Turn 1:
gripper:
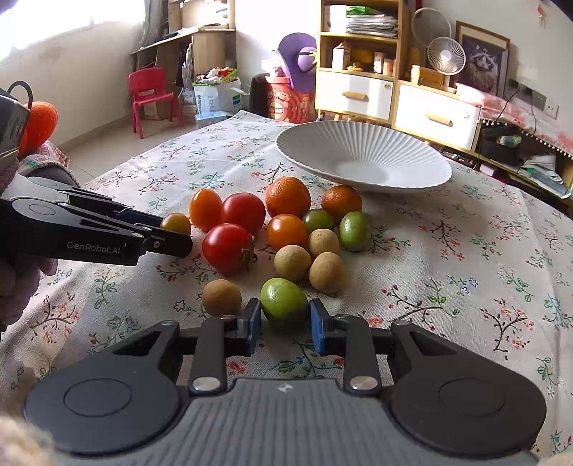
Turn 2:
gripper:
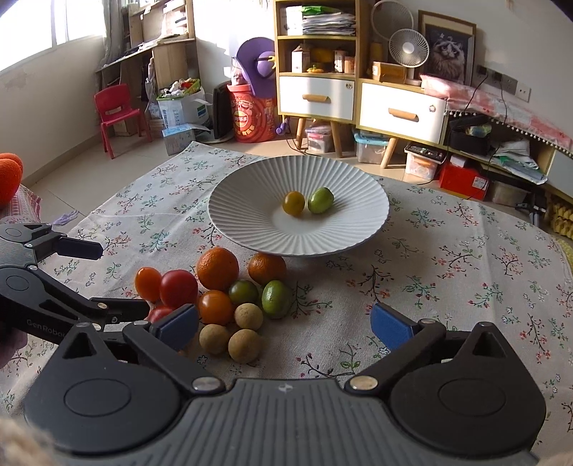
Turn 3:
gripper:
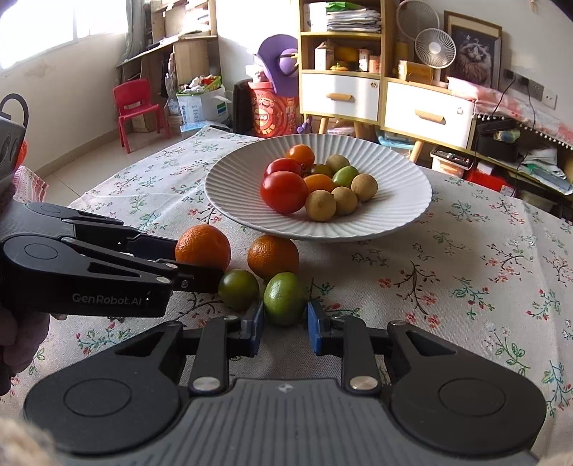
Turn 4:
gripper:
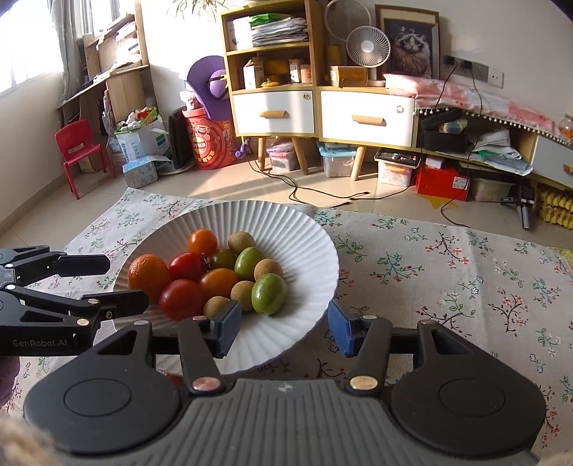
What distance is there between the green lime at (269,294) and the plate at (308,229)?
87 mm
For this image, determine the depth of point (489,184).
835 mm
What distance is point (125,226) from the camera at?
372 mm
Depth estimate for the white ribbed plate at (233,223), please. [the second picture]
283 mm
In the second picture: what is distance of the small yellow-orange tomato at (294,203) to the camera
318 mm
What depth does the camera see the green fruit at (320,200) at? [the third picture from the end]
314 mm
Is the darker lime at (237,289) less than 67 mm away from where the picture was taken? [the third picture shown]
No
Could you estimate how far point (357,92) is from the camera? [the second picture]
947 mm
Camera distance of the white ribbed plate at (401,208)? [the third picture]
203 mm
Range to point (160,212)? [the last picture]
387 mm
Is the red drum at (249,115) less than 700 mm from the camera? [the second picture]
No
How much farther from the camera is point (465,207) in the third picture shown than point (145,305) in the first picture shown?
86 mm
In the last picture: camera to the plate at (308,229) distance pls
257 mm
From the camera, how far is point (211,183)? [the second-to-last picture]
228 mm
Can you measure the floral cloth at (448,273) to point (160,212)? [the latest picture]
401 mm
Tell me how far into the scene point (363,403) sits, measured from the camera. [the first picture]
49 mm
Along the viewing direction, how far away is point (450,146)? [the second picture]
882 mm
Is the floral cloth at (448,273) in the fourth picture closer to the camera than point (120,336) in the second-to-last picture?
No
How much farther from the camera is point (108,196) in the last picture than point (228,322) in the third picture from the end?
1076 mm
